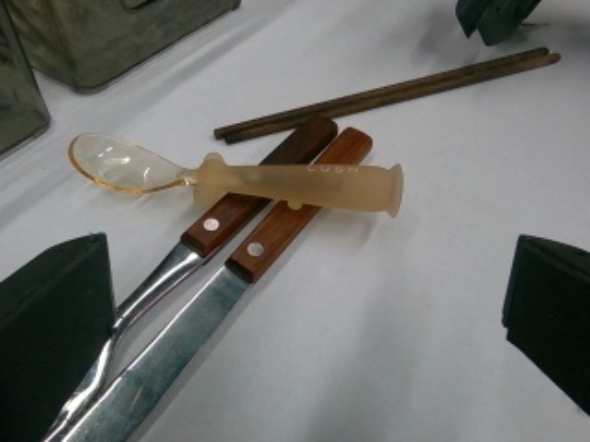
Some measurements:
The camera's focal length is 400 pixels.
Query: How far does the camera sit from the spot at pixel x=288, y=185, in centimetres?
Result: Its depth is about 15.3 cm.
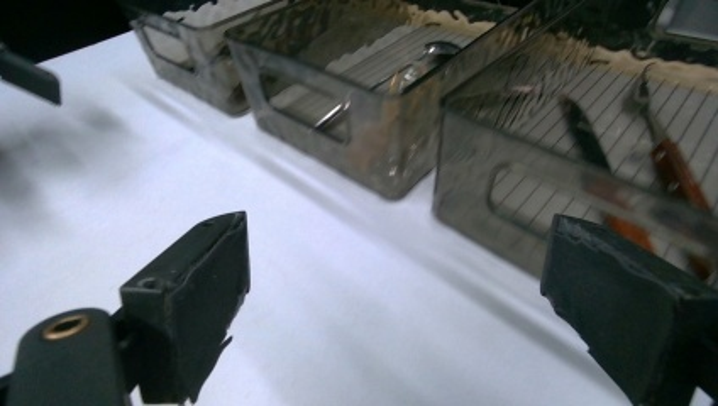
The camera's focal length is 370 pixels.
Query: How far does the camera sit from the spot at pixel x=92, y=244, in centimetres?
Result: Its depth is about 23.1 cm.
